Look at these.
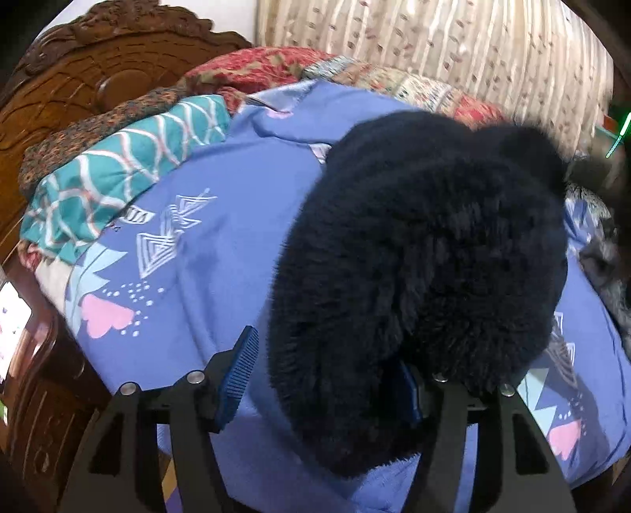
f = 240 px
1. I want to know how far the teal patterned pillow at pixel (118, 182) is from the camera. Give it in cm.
27.6
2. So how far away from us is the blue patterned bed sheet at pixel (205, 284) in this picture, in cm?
22.4
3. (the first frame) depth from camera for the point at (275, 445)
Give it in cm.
13.3
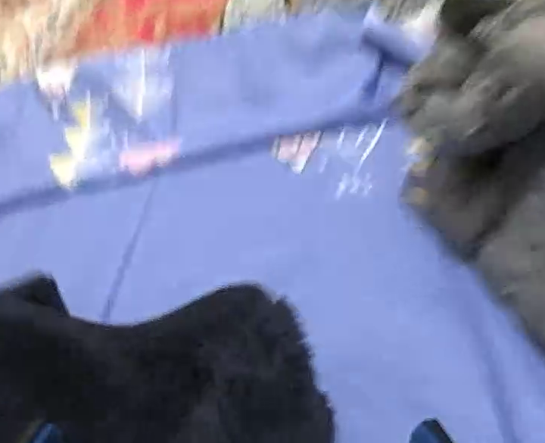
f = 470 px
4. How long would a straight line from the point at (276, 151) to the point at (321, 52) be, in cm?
13.3
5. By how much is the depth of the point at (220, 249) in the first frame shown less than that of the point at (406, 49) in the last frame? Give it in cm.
22.3
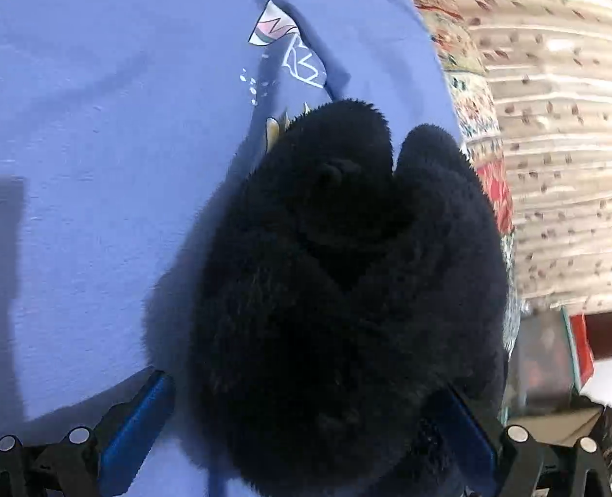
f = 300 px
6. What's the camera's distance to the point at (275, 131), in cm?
19.2
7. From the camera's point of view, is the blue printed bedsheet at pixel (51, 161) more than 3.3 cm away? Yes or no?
Yes
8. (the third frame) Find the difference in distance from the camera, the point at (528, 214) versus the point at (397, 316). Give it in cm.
98.2
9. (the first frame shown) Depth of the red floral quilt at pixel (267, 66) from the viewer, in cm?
53.9
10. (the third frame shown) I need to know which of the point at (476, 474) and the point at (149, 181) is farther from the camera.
point at (149, 181)
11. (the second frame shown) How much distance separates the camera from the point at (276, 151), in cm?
49.3
